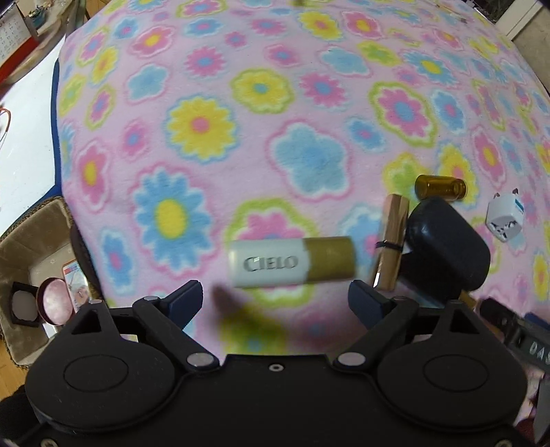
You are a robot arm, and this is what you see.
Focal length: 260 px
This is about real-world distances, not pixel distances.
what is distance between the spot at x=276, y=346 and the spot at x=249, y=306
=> 35 mm
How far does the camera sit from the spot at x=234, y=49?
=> 215 mm
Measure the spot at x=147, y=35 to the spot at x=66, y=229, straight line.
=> 288 mm
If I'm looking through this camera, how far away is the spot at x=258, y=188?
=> 185 mm
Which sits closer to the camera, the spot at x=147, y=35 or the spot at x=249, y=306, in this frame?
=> The spot at x=249, y=306
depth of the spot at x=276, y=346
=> 169 mm
